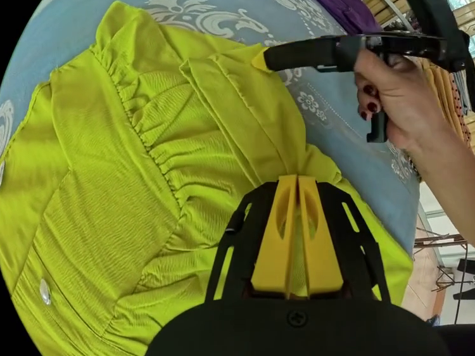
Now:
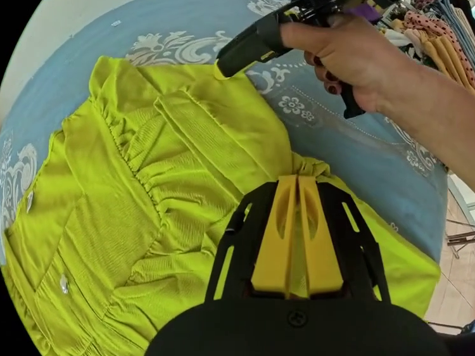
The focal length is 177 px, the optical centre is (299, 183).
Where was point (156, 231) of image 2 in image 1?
[174, 223]
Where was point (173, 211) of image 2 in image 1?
[196, 199]
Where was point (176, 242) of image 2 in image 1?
[201, 236]
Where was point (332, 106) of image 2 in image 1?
[342, 112]
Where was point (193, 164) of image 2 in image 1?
[223, 147]
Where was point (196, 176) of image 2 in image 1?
[222, 161]
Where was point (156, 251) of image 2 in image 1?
[175, 246]
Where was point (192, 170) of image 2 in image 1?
[221, 154]
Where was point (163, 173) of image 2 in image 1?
[188, 154]
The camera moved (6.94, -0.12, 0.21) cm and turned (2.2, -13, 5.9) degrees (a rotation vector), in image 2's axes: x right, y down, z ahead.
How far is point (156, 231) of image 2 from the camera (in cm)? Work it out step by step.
Same point in image 1: (174, 223)
Lens distortion: too large to triangulate
Depth by eye ≈ 13.2 cm
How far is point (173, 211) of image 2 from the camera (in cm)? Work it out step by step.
Same point in image 1: (196, 199)
Lens distortion: too large to triangulate
Depth by eye ≈ 14.3 cm
